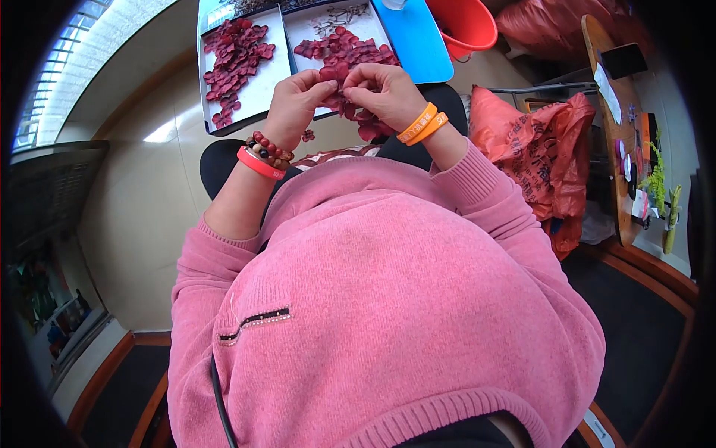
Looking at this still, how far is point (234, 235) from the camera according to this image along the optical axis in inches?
9.84

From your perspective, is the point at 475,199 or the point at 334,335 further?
the point at 475,199

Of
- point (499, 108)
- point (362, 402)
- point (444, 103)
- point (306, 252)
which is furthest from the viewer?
point (499, 108)

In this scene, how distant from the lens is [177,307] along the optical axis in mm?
191

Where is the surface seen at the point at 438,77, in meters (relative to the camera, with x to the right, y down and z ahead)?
(0.194, -0.355, 0.430)

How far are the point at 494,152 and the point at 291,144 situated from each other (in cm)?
60.7

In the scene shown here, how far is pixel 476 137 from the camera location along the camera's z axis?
2.050ft

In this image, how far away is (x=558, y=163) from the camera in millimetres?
455

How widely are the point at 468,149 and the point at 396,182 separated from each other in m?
0.10

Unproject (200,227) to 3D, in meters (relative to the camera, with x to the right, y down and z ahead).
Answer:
(-0.193, 0.001, 0.238)

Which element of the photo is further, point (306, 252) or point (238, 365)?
point (306, 252)

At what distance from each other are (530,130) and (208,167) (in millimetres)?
904

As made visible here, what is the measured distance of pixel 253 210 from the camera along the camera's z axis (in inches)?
10.23

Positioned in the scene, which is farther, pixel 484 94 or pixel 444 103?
pixel 484 94

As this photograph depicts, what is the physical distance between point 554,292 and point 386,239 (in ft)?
0.54

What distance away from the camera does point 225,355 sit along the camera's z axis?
12.3 centimetres

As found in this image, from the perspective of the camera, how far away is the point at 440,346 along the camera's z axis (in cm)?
13.0

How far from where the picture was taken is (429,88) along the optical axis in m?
0.46

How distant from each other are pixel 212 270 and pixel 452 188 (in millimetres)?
318

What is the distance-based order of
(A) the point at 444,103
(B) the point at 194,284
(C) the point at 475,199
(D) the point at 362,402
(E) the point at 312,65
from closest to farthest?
(D) the point at 362,402 < (B) the point at 194,284 < (C) the point at 475,199 < (E) the point at 312,65 < (A) the point at 444,103

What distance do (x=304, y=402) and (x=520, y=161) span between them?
29.78 inches

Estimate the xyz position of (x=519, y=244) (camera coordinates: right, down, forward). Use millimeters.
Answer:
(202, 21, 230)

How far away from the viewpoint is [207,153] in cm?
47.7
